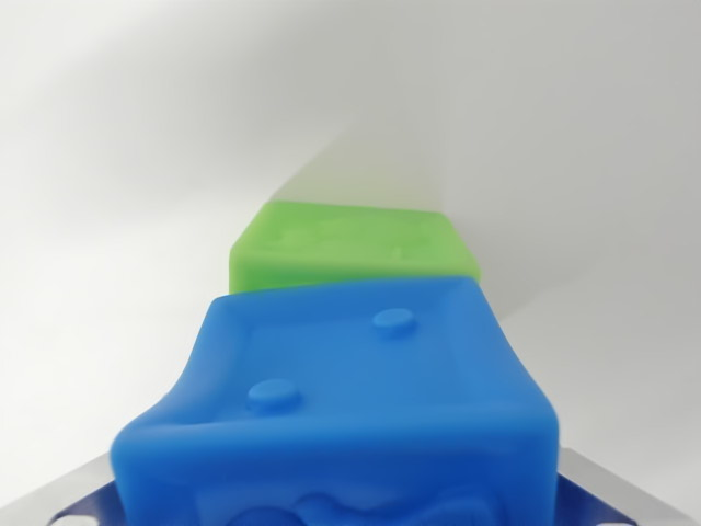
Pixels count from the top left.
Camera distance of the point at (x=294, y=167)? Round it.
Answer: 0.16 m.
Please report the distance between the lens and the point at (x=328, y=41). Round it.
Answer: 0.15 m.
How far from the camera would you say the point at (x=275, y=490) is? Round it.
Answer: 0.07 m.
Is the distance from the camera to the point at (x=650, y=344) smaller than the distance from the camera to the point at (x=111, y=35)? Write 1 for yes and 0 for no.
Answer: 0
For this image, determine the depth of the point at (x=530, y=193). Round it.
Answer: 0.16 m.
What's the depth to the point at (x=540, y=72)? Round it.
Answer: 0.15 m.
